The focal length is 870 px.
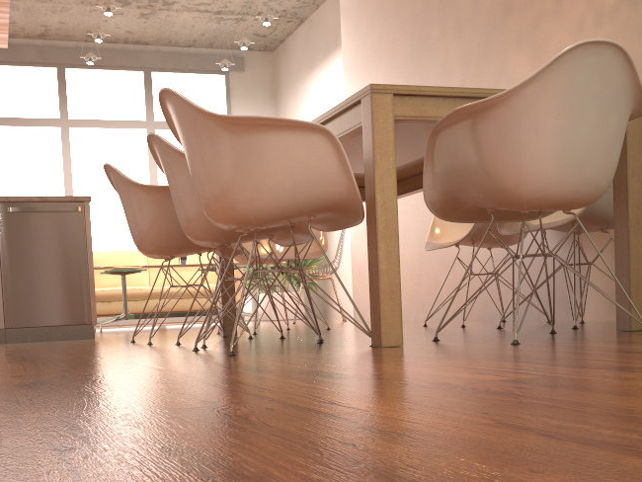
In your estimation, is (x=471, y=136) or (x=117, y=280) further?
(x=117, y=280)

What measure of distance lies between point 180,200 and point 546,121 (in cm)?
152

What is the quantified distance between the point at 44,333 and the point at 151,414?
4.45 m

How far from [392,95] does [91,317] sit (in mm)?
3605

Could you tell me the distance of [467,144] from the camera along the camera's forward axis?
2788 millimetres

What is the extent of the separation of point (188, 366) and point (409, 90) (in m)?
1.17

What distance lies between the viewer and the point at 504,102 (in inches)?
105

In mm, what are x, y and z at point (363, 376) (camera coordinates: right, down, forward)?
(83, 259, 1654)

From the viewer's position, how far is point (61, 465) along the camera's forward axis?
0.80 m

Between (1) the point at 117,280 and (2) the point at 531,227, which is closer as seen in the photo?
(2) the point at 531,227

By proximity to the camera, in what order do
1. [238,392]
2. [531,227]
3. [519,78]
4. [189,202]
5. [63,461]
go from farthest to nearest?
[519,78], [531,227], [189,202], [238,392], [63,461]

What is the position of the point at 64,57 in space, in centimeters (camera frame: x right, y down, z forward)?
(-301, -213, 1057)

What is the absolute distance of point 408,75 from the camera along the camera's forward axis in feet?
20.9

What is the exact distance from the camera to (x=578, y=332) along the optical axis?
10.4ft

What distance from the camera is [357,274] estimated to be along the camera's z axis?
23.9ft

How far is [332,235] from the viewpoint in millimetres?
9726

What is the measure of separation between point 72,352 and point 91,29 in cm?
751

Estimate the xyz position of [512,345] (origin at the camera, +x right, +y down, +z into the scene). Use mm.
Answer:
(553, 302, 2522)

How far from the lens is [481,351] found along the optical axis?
2304 millimetres

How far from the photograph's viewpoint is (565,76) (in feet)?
8.62

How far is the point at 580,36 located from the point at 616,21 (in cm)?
27

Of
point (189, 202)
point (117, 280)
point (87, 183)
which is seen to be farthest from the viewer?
point (87, 183)

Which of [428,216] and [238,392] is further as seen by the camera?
[428,216]
